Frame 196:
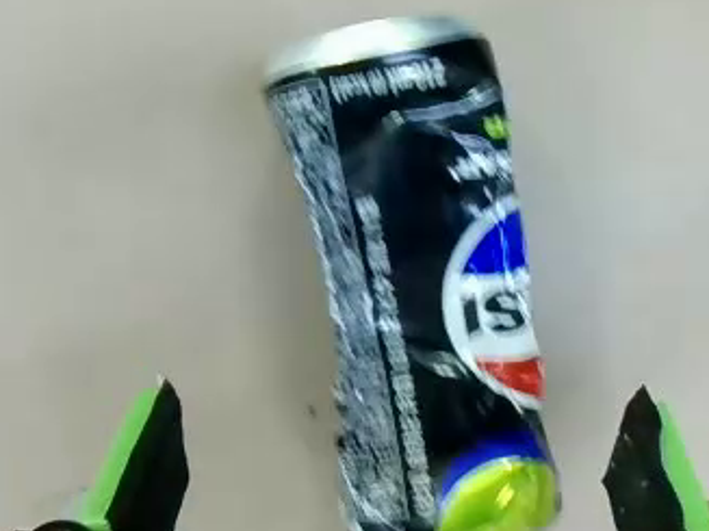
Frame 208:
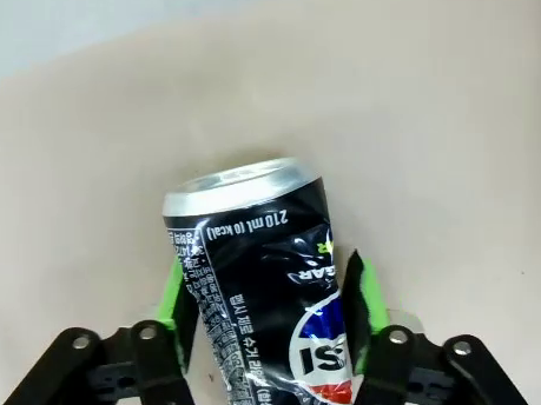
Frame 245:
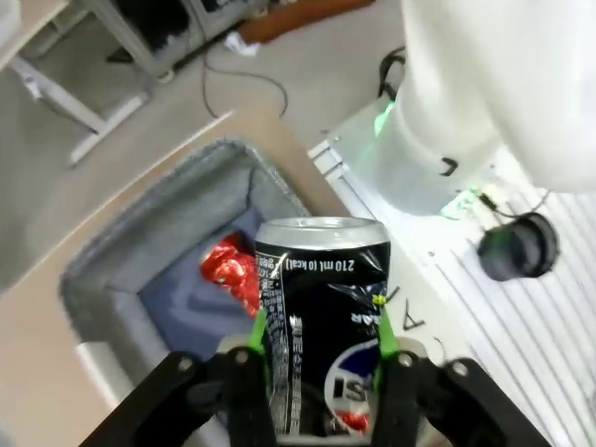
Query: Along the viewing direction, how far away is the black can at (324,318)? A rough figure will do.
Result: Its depth is about 126mm.
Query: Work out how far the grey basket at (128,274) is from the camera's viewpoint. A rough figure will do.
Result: Roughly 299mm from the viewpoint.
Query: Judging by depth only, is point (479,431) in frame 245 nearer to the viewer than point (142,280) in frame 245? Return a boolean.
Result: True
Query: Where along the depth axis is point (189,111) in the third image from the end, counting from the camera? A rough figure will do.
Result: Maybe 191mm.
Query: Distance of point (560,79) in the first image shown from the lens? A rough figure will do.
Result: Approximately 190mm.
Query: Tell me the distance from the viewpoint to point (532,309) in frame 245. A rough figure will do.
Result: 388mm, roughly.
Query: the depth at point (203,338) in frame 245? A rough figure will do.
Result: It's 302mm away.
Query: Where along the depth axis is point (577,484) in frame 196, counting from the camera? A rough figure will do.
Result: Roughly 198mm.
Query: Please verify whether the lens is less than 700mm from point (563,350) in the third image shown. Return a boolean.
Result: True
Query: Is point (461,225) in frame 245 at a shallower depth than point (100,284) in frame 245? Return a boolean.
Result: False
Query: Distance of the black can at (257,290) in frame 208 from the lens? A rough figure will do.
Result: It's roughly 116mm from the lens.
